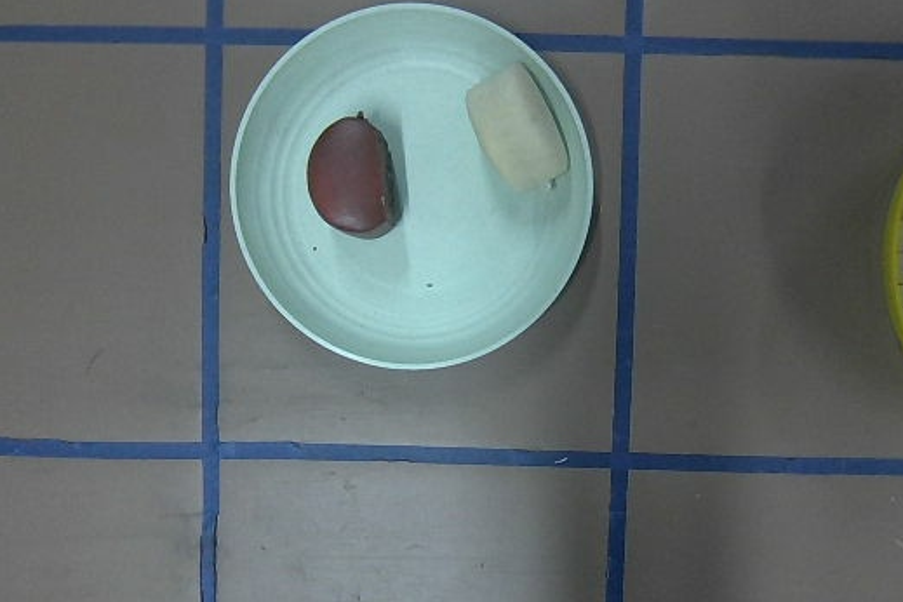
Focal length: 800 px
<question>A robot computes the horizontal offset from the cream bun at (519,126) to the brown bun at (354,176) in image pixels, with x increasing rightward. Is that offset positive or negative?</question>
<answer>negative</answer>
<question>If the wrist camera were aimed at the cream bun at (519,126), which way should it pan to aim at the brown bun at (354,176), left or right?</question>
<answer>left</answer>
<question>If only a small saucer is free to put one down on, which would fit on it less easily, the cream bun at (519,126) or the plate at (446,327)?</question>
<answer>the plate</answer>
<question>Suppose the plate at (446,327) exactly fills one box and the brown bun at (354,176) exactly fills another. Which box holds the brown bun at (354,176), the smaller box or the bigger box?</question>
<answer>the smaller box</answer>
